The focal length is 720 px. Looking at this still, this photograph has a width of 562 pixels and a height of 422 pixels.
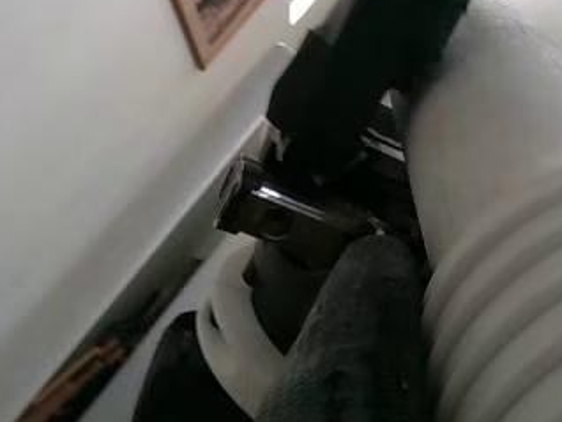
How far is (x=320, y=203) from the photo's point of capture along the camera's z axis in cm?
12.6

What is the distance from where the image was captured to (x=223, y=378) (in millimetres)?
154

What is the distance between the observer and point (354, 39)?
0.351 feet

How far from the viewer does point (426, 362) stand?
2.88 inches

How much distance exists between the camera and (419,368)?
73 millimetres

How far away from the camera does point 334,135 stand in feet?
0.373

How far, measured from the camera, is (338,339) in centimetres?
7.2
